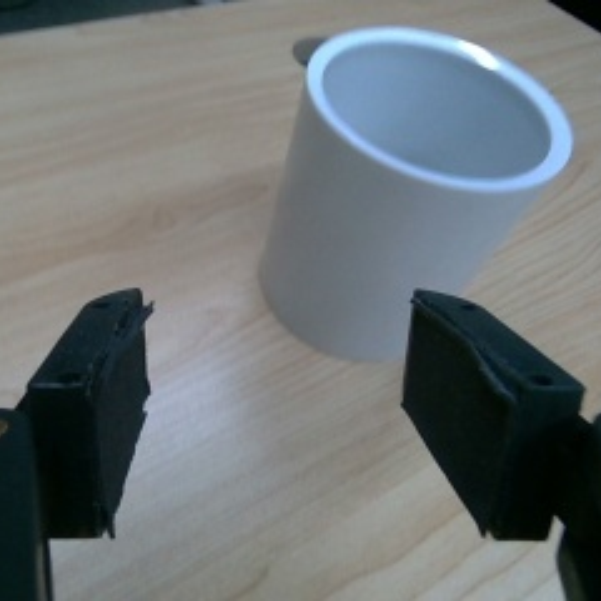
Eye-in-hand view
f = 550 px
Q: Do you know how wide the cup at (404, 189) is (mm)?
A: I'd say 80 mm.
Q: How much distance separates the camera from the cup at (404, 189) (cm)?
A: Somewhere near 15.3 cm.
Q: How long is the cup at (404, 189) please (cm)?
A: Around 12.2 cm, longest side.
